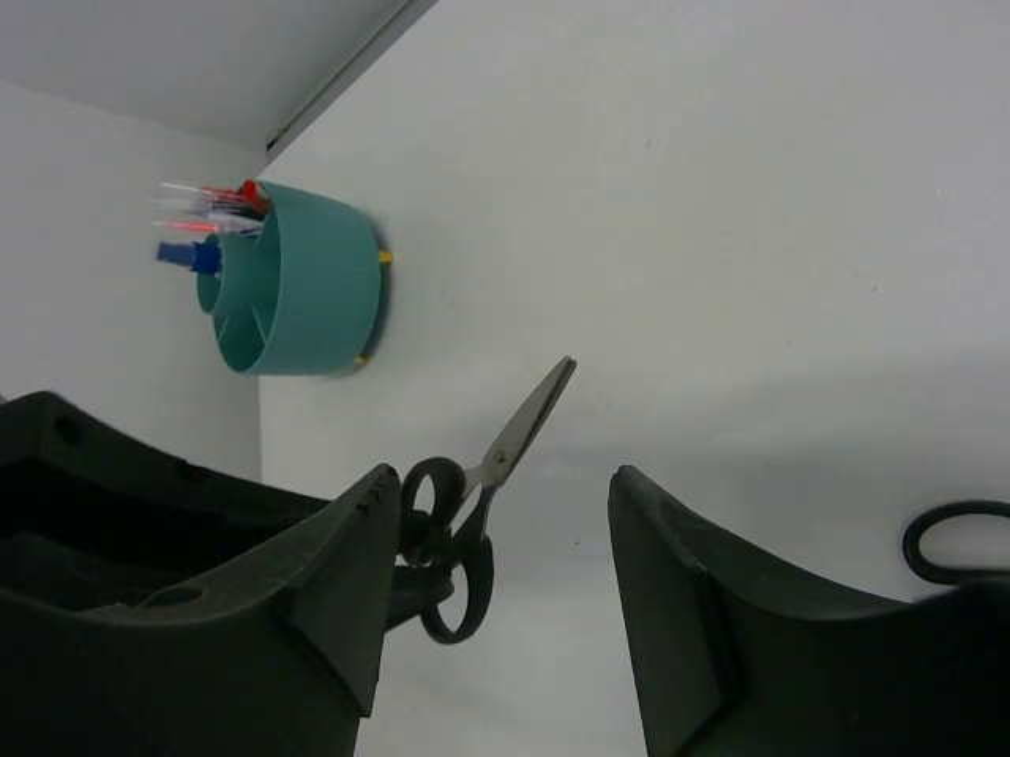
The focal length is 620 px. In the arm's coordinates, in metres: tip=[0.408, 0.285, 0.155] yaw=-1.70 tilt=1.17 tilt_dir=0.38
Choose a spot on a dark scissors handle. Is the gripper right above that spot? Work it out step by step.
Dark scissors handle: at (426, 543)
Where the gripper would land: (803, 459)
Error right in the picture ≈ -0.058 m
Error up in the picture ≈ -0.024 m
Picture right, in the arm's axes = (cos(yaw), sin(yaw)) = (cos(-1.70), sin(-1.70)) = (-0.129, -0.992)
Picture up, in the arm's axes = (-sin(yaw), cos(yaw)) = (0.992, -0.129)
Move = error right × picture right + error up × picture up = -0.058 × (-0.129, -0.992) + (-0.024) × (0.992, -0.129) = (-0.016, 0.061) m
New position = tip + move = (0.408, 0.285) + (-0.016, 0.061) = (0.392, 0.346) m
Distance to move = √((-0.016)² + 0.061²) = 0.063 m
Lined up (within 0.02 m)? 0.063 ≥ 0.02, so no
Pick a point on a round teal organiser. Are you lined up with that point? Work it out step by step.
Round teal organiser: at (292, 300)
Where the gripper would land: (803, 459)
Error right in the picture ≈ -0.301 m
Error up in the picture ≈ 0.108 m
Picture right, in the arm's axes = (cos(yaw), sin(yaw)) = (cos(-1.70), sin(-1.70)) = (-0.129, -0.992)
Picture up, in the arm's axes = (-sin(yaw), cos(yaw)) = (0.992, -0.129)
Move = error right × picture right + error up × picture up = -0.301 × (-0.129, -0.992) + 0.108 × (0.992, -0.129) = (0.146, 0.285) m
New position = tip + move = (0.408, 0.285) + (0.146, 0.285) = (0.554, 0.570) m
Distance to move = √(0.146² + 0.285²) = 0.320 m
Lined up (within 0.02 m)? 0.320 ≥ 0.02, so no
